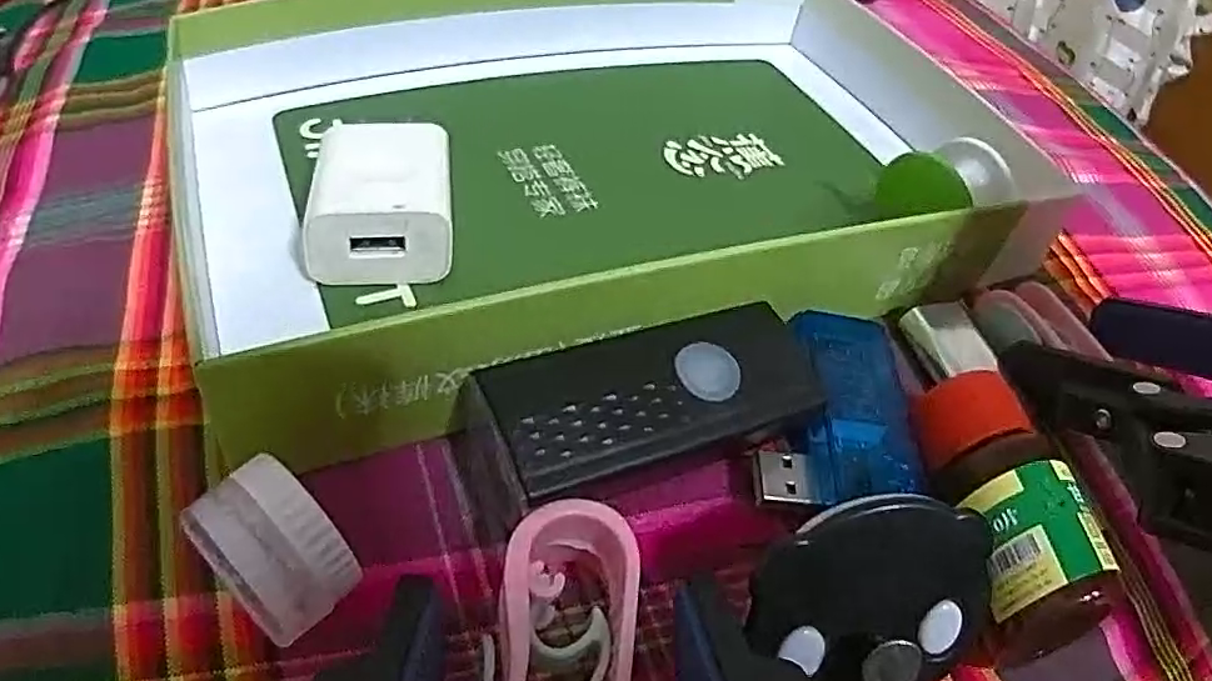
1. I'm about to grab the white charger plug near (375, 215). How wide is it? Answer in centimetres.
Best guess: 3.1 cm.
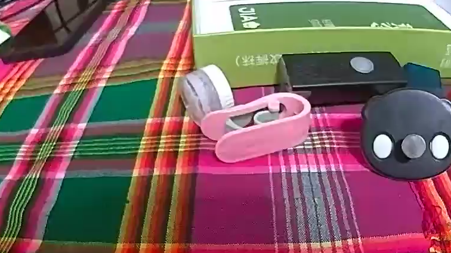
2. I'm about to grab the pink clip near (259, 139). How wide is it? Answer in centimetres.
Best guess: 2.5 cm.
